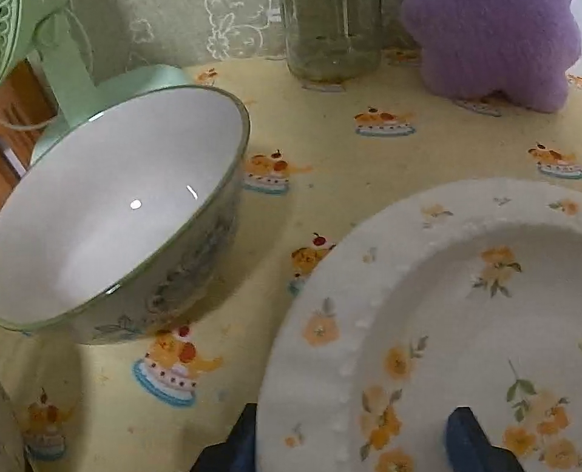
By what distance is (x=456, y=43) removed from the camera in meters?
0.217

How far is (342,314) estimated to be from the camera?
11.5 centimetres

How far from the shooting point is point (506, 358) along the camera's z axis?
11.9cm

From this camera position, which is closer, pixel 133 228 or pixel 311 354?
pixel 311 354

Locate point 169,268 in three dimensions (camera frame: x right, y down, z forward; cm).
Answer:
(-3.5, 0.8, 10.3)

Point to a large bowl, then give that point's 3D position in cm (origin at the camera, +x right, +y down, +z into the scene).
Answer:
(109,231), at (-9.0, -0.6, 17.1)

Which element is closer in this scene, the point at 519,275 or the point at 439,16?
the point at 519,275

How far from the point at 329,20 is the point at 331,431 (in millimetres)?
254

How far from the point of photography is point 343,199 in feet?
0.630

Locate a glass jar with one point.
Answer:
[329,2]

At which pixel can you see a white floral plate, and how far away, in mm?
(503,317), 126 mm

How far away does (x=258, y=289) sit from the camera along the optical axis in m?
0.165

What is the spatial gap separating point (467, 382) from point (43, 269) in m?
0.186

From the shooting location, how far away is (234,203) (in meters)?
0.124

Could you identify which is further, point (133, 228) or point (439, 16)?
point (439, 16)

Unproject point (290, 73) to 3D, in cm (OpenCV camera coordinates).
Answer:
(-0.5, -14.0, 29.9)

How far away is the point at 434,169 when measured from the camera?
198 mm

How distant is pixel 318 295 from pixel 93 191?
12.7 cm

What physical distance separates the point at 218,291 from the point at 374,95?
184mm

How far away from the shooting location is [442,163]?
0.201 metres
